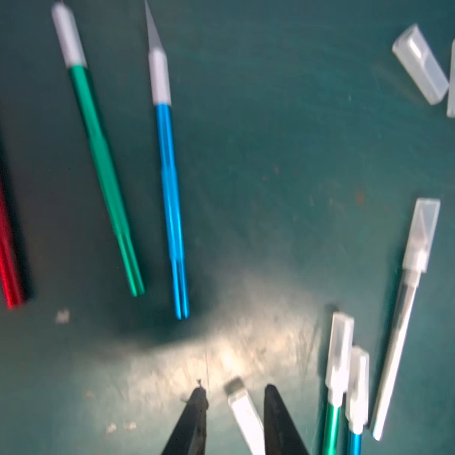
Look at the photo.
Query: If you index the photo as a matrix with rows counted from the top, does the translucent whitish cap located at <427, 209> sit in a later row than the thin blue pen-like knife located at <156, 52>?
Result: Yes
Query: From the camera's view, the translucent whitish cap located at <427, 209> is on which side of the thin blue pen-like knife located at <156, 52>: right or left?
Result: Right
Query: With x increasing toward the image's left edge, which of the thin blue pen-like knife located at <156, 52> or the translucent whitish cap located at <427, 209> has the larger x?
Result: The thin blue pen-like knife
